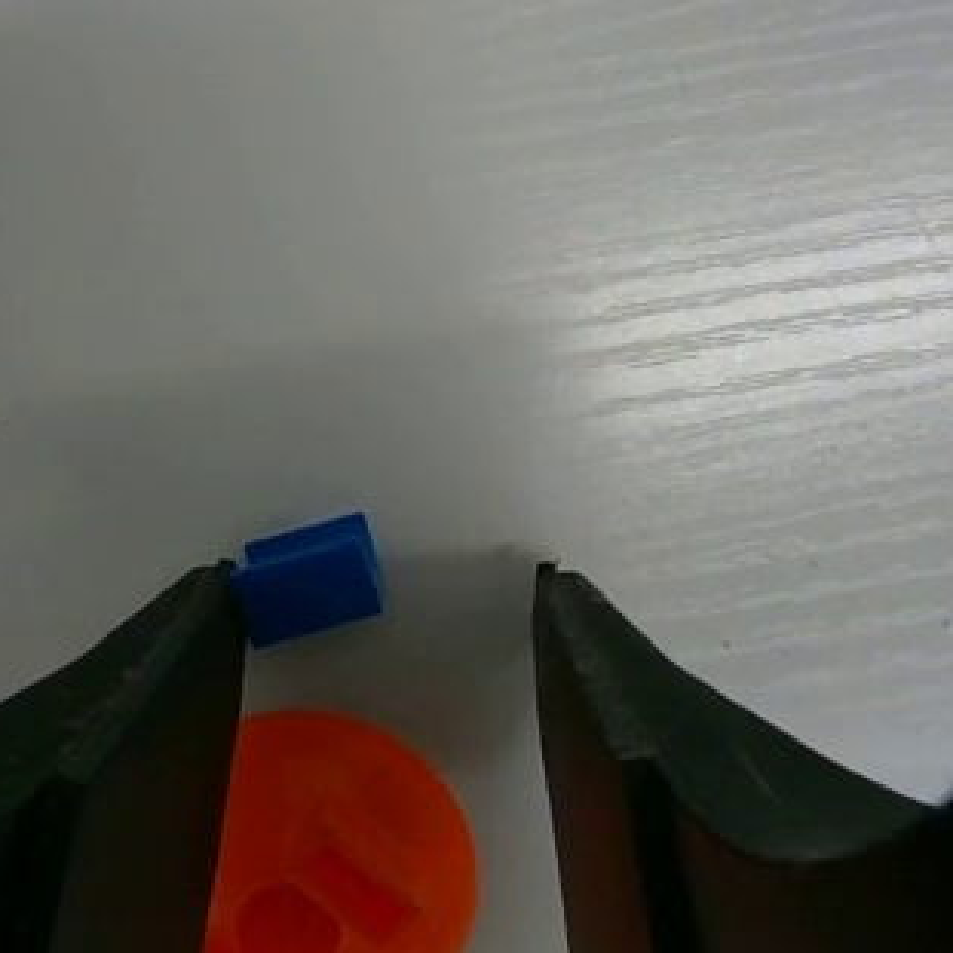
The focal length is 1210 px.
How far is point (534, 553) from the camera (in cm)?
15.2
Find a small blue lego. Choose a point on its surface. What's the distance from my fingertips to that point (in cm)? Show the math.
Where the fingertips would meet: at (383, 592), depth ≈ 14.9 cm
Small blue lego: at (307, 580), depth ≈ 14.2 cm
Ahead = object depth − fingertip depth = 14.2 − 14.9 = -0.7 cm
Right of the fingertips ≈ -0.9 cm
Down from the fingertips ≈ -0.2 cm
Straight-line distance = √(ahead² + right² + down²) = √((-0.7)² + (-0.9)² + (-0.2)²) = 1.2 cm
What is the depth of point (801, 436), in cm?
15.1
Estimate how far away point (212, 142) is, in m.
0.14
